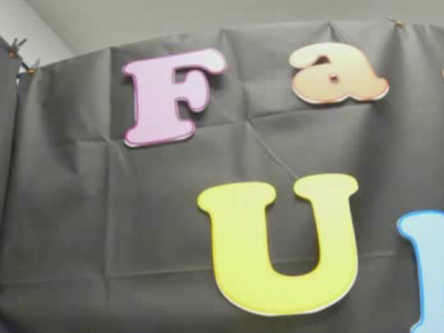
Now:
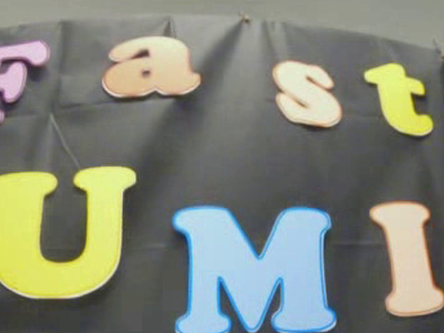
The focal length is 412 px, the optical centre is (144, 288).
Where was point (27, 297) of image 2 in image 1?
[261, 315]
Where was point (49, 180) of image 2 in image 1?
[267, 190]
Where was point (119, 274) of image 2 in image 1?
[355, 284]
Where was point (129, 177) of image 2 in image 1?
[352, 184]
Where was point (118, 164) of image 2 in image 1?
[336, 171]
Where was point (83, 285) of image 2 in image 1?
[322, 298]
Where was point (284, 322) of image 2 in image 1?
out of view
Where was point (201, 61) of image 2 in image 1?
[380, 66]
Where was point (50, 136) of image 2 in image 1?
[254, 145]
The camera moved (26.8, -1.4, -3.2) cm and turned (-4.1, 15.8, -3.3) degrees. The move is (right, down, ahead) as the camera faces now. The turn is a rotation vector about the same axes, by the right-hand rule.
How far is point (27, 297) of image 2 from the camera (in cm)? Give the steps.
In image 1: (261, 315)
Lens distortion: too large to triangulate
Depth by eye ≈ 87.4 cm
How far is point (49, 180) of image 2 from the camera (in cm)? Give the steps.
In image 1: (267, 190)
Lens distortion: too large to triangulate
Depth by eye ≈ 91.2 cm
